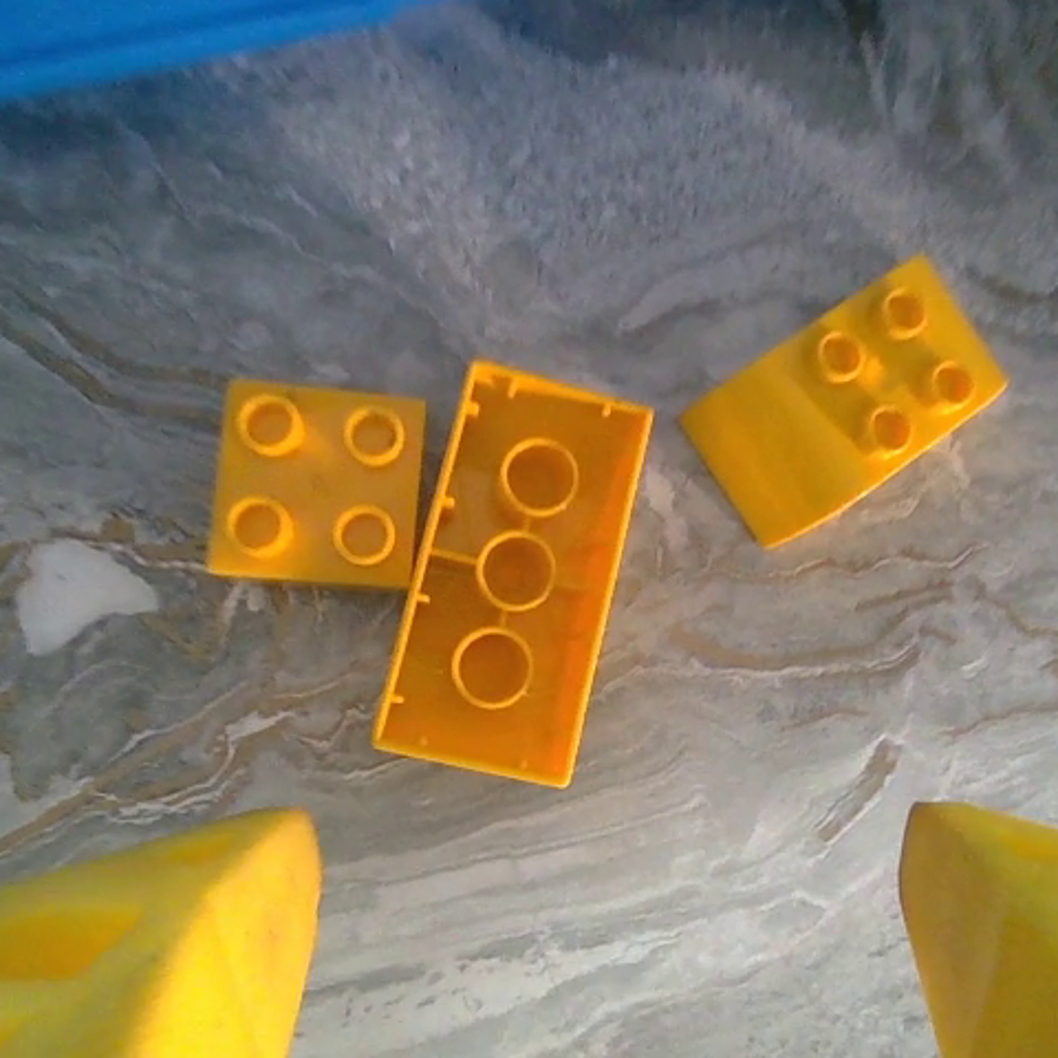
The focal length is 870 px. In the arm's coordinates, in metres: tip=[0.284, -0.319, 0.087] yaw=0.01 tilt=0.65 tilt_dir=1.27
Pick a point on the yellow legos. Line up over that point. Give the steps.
Yellow legos: pixel (514, 574)
Where the gripper would land: (544, 799)
Gap right in the picture ≈ -0.005 m
Gap up in the picture ≈ 0.035 m
Picture right, in the arm's axes = (cos(yaw), sin(yaw)) = (cos(0.01), sin(0.01)) = (1.000, 0.010)
Picture up, in the arm's axes = (-sin(yaw), cos(yaw)) = (-0.010, 1.000)
Move = gap right * picture right + gap up * picture up = -0.005 * (1.000, 0.010) + 0.035 * (-0.010, 1.000) = (-0.005, 0.035) m
Goal = tip + move = (0.284, -0.319) + (-0.005, 0.035) = (0.279, -0.284) m
Length of the move = sqrt((-0.005)^2 + 0.035^2) = 0.035 m
Already lined up (within 0.02 m)? 0.035 >= 0.02, so no
